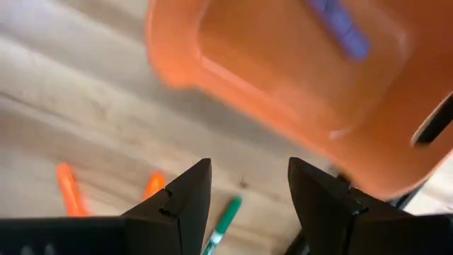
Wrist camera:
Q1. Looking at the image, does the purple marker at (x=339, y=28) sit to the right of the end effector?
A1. Yes.

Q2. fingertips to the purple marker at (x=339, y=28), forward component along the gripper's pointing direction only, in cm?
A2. It's 10.3 centimetres.

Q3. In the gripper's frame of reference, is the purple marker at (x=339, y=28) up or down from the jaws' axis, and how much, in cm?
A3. It's 6.6 centimetres up in the gripper's frame.

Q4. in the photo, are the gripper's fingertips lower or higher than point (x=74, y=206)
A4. The gripper's fingertips are higher in the photo.

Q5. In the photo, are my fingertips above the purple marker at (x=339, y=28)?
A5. No.

